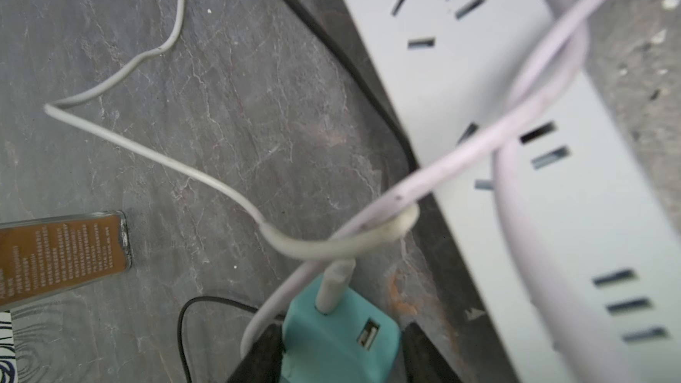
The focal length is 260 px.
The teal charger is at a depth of 9.5 cm.
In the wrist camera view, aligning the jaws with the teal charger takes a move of 0.1 cm left and 0.6 cm down.
